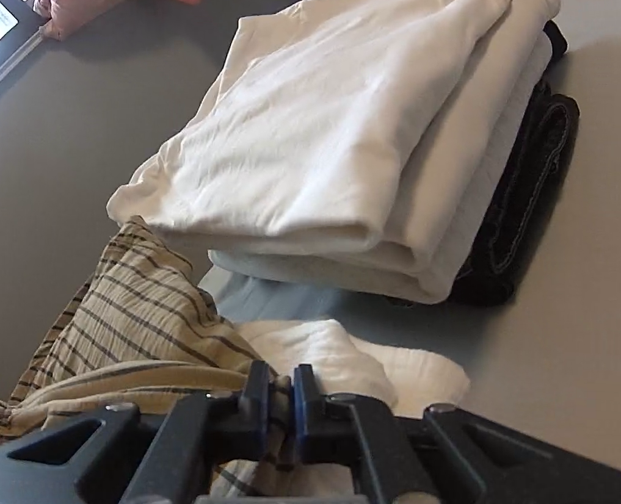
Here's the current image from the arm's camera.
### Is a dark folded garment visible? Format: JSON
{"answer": true}

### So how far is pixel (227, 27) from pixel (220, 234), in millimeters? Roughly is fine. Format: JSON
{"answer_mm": 1234}

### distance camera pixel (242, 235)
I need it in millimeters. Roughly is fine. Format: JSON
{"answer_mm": 221}

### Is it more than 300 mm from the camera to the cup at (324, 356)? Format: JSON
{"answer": null}

